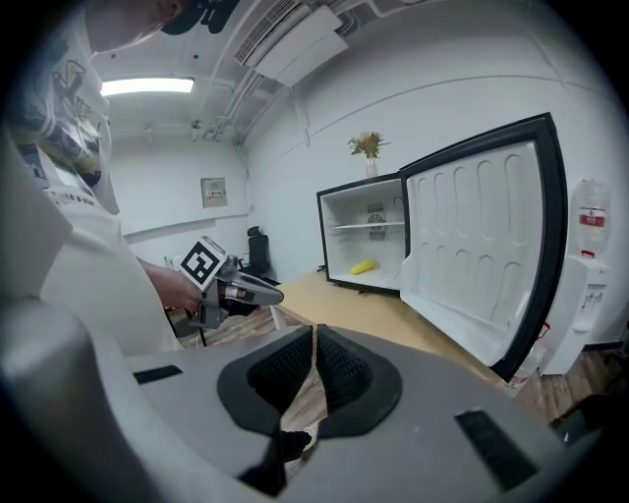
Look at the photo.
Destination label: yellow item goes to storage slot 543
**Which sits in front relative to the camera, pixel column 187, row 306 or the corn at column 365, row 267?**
pixel column 187, row 306

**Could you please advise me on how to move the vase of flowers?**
Gently, keeping it upright.

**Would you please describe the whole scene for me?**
A small fridge with its door open stands on a light wooden table in a white-walled room, with a yellow item inside and a vase of flowers on top. A person in light clothing stands on the left holding a gripper device with a black-and-white marker on it. Another gripper's dark jaws are in the foreground, and a water dispenser with a large bottle is on the right.

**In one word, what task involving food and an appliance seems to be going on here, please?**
Refrigerating

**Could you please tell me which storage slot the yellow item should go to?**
Slot 543

